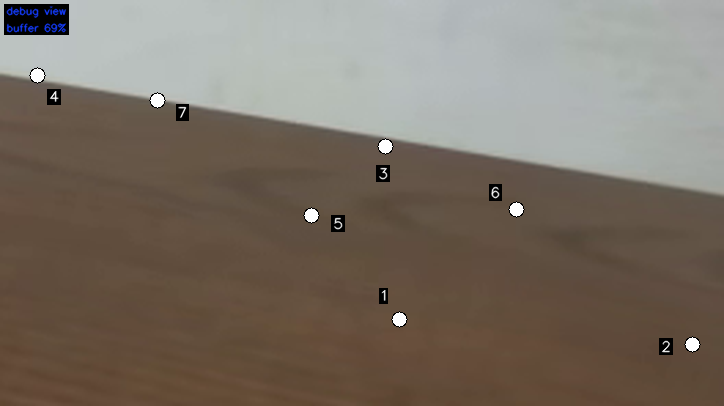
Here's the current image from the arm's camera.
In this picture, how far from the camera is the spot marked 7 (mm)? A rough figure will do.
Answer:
607
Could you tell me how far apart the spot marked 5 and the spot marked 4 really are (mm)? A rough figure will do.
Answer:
232
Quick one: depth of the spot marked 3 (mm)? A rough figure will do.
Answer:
612
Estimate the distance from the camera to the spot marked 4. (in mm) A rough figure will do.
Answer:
594
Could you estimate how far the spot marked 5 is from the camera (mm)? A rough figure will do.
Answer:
510
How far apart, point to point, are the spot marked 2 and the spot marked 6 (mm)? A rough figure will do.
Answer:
137
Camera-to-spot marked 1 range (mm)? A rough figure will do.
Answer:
436
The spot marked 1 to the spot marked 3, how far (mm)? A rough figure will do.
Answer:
200
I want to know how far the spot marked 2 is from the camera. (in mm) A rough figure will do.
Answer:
474
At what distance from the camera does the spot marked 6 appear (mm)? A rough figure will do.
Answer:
571
